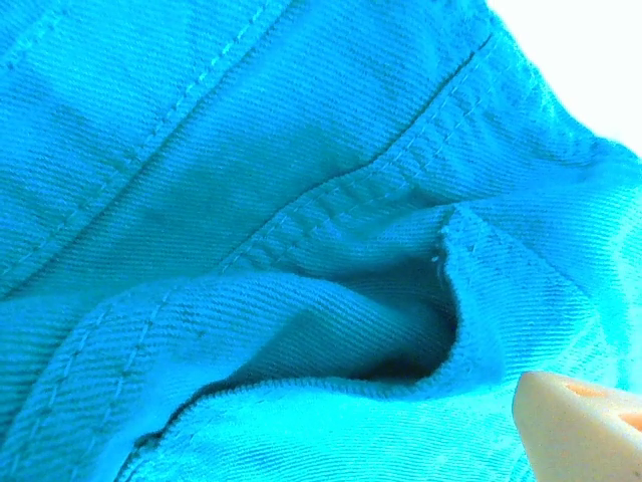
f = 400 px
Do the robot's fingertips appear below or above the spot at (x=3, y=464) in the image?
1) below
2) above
2) above
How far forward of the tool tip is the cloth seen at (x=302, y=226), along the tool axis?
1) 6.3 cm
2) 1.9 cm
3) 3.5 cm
3) 3.5 cm
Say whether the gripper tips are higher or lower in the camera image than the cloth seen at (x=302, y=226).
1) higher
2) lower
2) lower
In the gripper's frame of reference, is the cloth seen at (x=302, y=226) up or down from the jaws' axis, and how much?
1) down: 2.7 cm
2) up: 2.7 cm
2) up: 2.7 cm
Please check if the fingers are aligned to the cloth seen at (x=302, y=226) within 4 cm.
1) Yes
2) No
1) Yes
